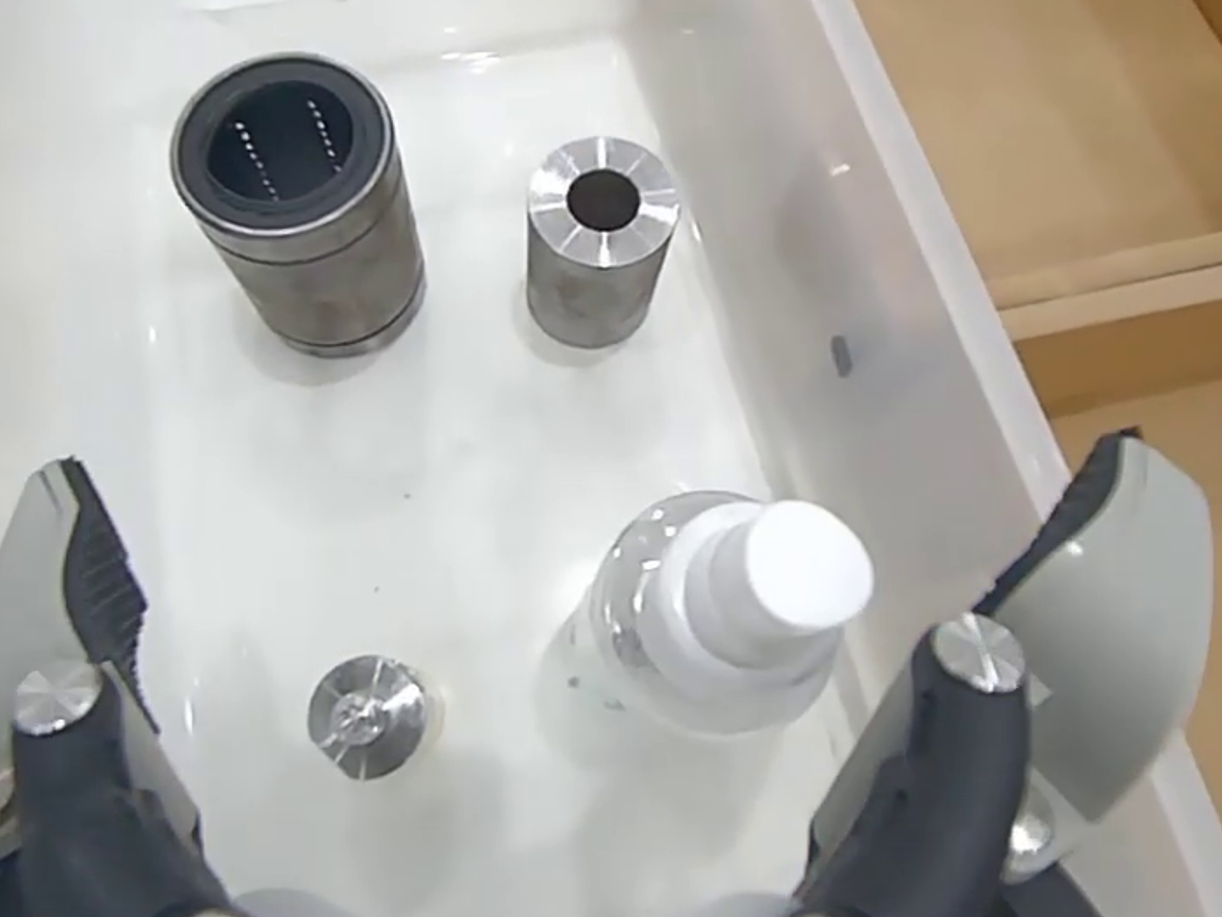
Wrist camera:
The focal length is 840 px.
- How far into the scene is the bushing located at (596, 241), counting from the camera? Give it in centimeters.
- 20.5 cm
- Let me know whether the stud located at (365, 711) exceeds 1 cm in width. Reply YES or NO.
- YES
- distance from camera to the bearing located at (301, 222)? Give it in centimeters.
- 18.4 cm
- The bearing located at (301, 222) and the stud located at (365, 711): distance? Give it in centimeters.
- 10.6 cm
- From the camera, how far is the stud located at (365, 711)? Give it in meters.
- 0.175 m
